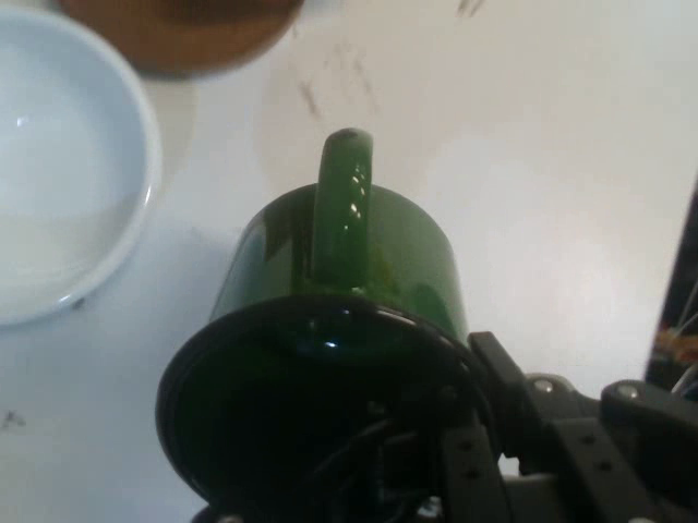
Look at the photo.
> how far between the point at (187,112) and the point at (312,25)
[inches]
3.4
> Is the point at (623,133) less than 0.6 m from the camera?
yep
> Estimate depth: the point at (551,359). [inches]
14.3
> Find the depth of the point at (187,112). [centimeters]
36.7
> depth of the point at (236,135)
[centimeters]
36.6
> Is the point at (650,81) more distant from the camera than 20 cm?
yep
